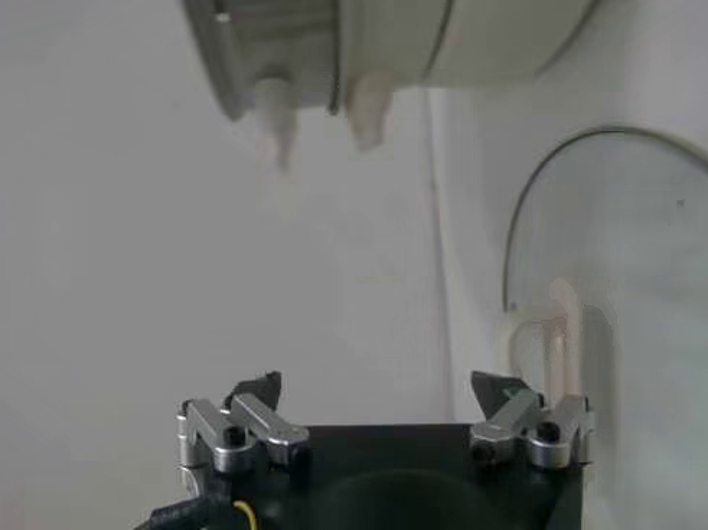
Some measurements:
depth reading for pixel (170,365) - 0.61 m
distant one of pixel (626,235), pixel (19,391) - pixel (19,391)
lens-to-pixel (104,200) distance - 0.58 m
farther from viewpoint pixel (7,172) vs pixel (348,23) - pixel (7,172)
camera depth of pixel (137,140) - 0.58 m
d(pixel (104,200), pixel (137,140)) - 0.09 m
